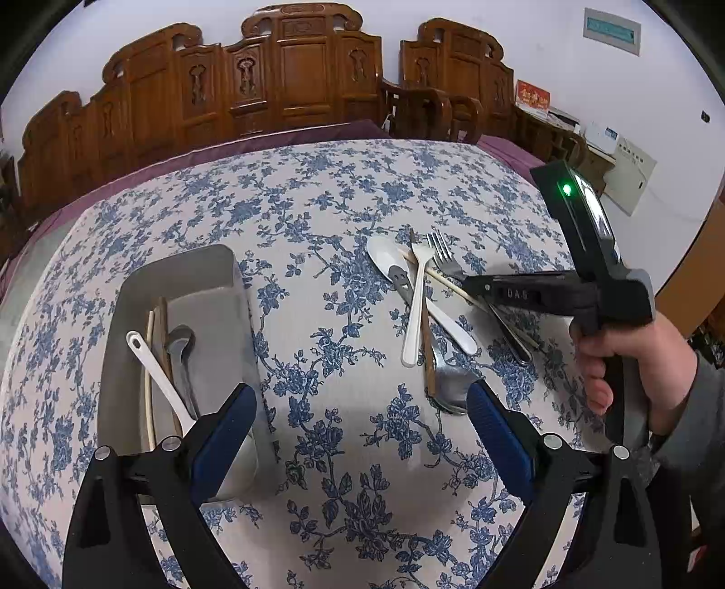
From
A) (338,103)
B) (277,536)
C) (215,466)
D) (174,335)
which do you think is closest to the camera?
(215,466)

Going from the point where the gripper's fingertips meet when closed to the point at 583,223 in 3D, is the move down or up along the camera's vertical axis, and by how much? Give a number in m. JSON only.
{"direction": "up", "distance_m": 0.087}

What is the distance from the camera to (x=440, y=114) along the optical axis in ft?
2.08

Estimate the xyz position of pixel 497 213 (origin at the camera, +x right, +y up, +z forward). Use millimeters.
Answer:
(218, 153, 394)

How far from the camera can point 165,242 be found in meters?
0.31

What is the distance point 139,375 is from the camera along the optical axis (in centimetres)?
18.6

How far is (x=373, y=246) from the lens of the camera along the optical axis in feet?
0.92

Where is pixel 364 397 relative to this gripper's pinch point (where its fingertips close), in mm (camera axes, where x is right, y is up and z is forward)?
(2, -32, 72)

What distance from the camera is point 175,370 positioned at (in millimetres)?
198

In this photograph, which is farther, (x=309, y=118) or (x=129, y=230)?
(x=309, y=118)

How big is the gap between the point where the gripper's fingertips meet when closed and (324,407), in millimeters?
80

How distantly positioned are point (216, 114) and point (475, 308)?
1241mm

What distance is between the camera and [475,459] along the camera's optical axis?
0.17 m

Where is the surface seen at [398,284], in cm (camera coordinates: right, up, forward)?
(3.5, 2.3, 27.0)

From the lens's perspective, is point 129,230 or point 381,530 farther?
point 129,230

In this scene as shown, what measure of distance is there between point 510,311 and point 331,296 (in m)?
0.19

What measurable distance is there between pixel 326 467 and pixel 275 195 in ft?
1.21

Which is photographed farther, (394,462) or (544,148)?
(544,148)

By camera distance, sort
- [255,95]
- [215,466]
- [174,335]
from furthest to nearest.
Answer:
[255,95] > [174,335] > [215,466]

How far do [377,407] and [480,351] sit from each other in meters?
0.11

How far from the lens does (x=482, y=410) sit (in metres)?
0.10

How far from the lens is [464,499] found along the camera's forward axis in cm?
15.2

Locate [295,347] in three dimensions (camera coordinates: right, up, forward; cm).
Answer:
(-5.5, -3.3, 22.5)

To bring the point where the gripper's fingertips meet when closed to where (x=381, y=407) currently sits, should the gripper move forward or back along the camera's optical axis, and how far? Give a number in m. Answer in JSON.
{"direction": "forward", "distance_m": 0.067}

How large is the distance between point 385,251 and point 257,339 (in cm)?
15.2

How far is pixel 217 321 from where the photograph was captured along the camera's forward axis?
233 millimetres

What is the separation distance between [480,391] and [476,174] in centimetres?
53.4
